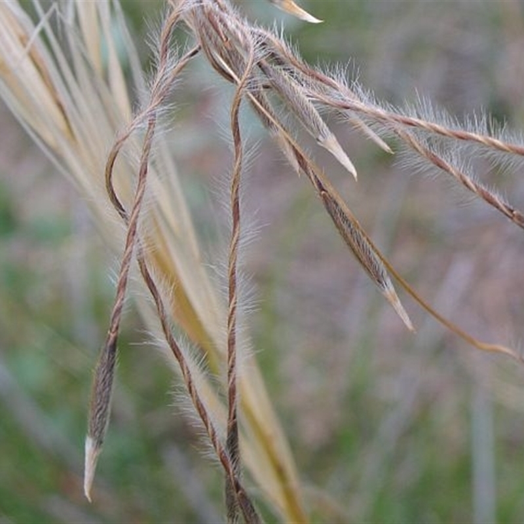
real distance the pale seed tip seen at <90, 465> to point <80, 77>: 0.029 meters.
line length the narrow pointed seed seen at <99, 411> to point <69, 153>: 0.022 meters.
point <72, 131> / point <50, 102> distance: 0.003 meters.
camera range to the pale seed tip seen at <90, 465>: 0.104 meters.
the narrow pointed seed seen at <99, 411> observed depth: 0.101 meters.
